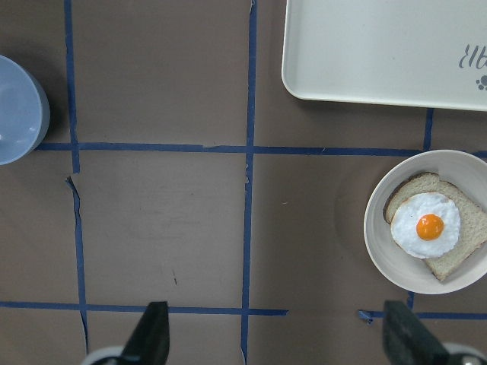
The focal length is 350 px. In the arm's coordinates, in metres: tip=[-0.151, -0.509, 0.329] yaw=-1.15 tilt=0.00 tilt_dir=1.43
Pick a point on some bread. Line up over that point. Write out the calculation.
Bread: pixel (472, 239)
Spot straight below the gripper: (257, 198)
Offset right in the image ≈ 0.291 m
Offset up in the image ≈ -0.060 m
Image right, in the arm's axes = (cos(yaw), sin(yaw)) = (cos(-1.15), sin(-1.15)) = (0.408, -0.913)
Image up, in the arm's axes = (-sin(yaw), cos(yaw)) = (0.913, 0.408)
Move = offset right * image right + offset up * image up = 0.291 * (0.408, -0.913) + (-0.060) * (0.913, 0.408) = (0.064, -0.290) m
Goal = tip + move = (-0.151, -0.509) + (0.064, -0.290) = (-0.087, -0.799) m
Length of the move = sqrt(0.064^2 + (-0.290)^2) = 0.297 m
Already lined up (within 0.02 m)? 0.297 >= 0.02, so no
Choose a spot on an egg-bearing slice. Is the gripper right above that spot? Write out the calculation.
Egg-bearing slice: pixel (424, 224)
Spot straight below the gripper: (257, 198)
Offset right in the image ≈ 0.219 m
Offset up in the image ≈ -0.035 m
Image right, in the arm's axes = (cos(yaw), sin(yaw)) = (cos(-1.15), sin(-1.15)) = (0.408, -0.913)
Image up, in the arm's axes = (-sin(yaw), cos(yaw)) = (0.913, 0.408)
Move = offset right * image right + offset up * image up = 0.219 * (0.408, -0.913) + (-0.035) * (0.913, 0.408) = (0.057, -0.214) m
Goal = tip + move = (-0.151, -0.509) + (0.057, -0.214) = (-0.094, -0.723) m
Length of the move = sqrt(0.057^2 + (-0.214)^2) = 0.221 m
Lined up (within 0.02 m)? 0.221 >= 0.02, so no
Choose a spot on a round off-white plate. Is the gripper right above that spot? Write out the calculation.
Round off-white plate: pixel (462, 169)
Spot straight below the gripper: (257, 198)
Offset right in the image ≈ 0.276 m
Offset up in the image ≈ 0.036 m
Image right, in the arm's axes = (cos(yaw), sin(yaw)) = (cos(-1.15), sin(-1.15)) = (0.408, -0.913)
Image up, in the arm's axes = (-sin(yaw), cos(yaw)) = (0.913, 0.408)
Move = offset right * image right + offset up * image up = 0.276 * (0.408, -0.913) + 0.036 * (0.913, 0.408) = (0.145, -0.237) m
Goal = tip + move = (-0.151, -0.509) + (0.145, -0.237) = (-0.006, -0.746) m
Length of the move = sqrt(0.145^2 + (-0.237)^2) = 0.278 m
Lined up (within 0.02 m)? 0.278 >= 0.02, so no
